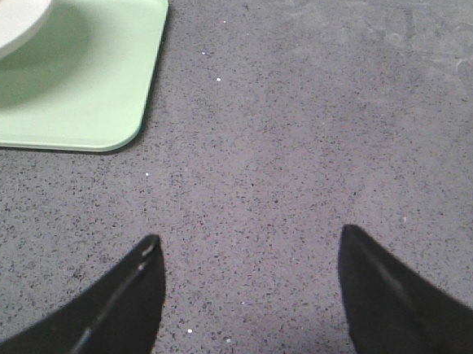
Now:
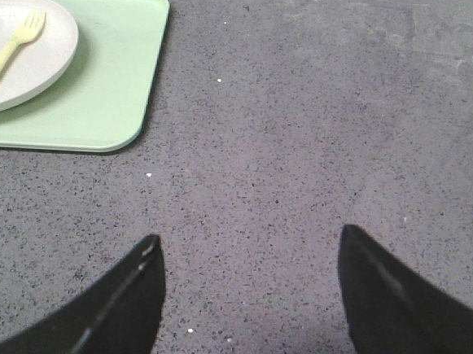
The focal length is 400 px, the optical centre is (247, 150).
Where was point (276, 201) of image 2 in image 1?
[275, 201]
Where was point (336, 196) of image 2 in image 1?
[336, 196]
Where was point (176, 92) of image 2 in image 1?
[175, 91]
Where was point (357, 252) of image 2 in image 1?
on the gripper
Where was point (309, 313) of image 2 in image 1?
[309, 314]
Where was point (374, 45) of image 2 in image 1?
[374, 44]
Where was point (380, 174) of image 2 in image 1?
[380, 174]
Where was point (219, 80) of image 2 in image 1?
[218, 79]
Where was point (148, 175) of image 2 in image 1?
[147, 174]
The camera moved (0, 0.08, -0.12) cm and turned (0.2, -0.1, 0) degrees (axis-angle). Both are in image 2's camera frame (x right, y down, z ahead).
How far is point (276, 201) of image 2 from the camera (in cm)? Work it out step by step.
Same point in image 1: (275, 201)
Lens distortion: small
Without the rotation = (275, 201) rotated by (-0.2, 0.1, 0) degrees = (276, 202)
Shift in y = 202 - 201 = 1 px, too small to triangulate
Depth by eye ≈ 35.5 cm
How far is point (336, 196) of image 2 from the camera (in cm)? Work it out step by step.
Same point in image 1: (336, 196)
Lens distortion: small
Without the rotation = (336, 196) rotated by (-0.2, 0.1, 0) degrees = (337, 197)
Shift in x = 337 - 336 = 1 px, too small to triangulate
Depth by eye ≈ 36.3 cm
